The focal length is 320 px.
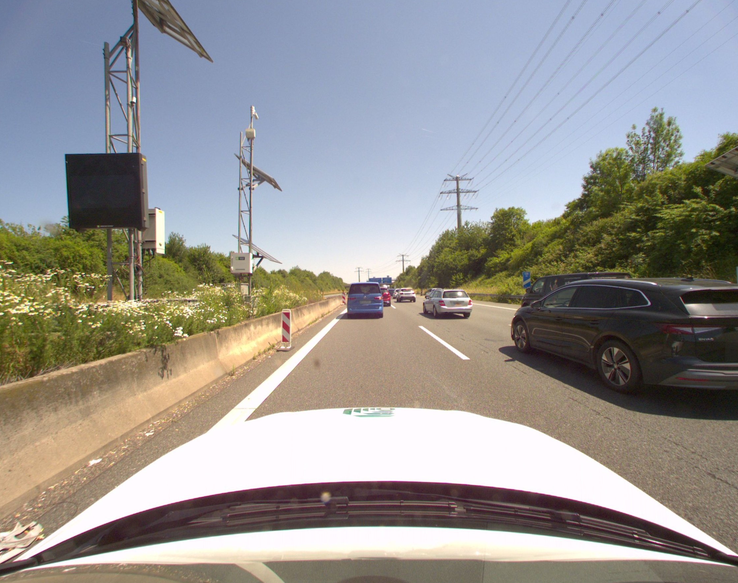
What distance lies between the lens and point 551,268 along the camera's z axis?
2915 cm

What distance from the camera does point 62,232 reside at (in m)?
30.7

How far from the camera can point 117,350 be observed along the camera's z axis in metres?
3.89

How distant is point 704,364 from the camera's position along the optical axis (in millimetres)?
3672

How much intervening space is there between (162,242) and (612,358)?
293 inches

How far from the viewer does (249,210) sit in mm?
10147

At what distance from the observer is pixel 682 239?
17.8 meters

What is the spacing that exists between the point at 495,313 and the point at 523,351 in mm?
11643

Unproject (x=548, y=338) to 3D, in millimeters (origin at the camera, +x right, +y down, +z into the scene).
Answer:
(3463, 897, 6279)

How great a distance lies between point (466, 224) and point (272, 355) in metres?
65.1

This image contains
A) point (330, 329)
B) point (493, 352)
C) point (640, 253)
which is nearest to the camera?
point (493, 352)

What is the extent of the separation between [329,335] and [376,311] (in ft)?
19.3

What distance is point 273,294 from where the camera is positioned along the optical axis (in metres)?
10.1

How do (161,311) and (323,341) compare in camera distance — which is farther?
(323,341)

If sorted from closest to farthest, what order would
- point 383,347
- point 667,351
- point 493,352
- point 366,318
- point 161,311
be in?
1. point 667,351
2. point 161,311
3. point 493,352
4. point 383,347
5. point 366,318

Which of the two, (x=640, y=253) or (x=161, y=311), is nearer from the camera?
(x=161, y=311)

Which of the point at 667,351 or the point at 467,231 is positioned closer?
the point at 667,351

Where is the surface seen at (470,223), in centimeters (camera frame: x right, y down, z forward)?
(2111, -1395, 6703)

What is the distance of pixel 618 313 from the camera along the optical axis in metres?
4.59

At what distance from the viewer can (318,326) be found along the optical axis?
1300 centimetres

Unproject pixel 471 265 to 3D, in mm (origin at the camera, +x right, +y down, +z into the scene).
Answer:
(18709, -4656, 58701)

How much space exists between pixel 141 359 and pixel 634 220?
28.0m

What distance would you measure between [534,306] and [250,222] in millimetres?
8139
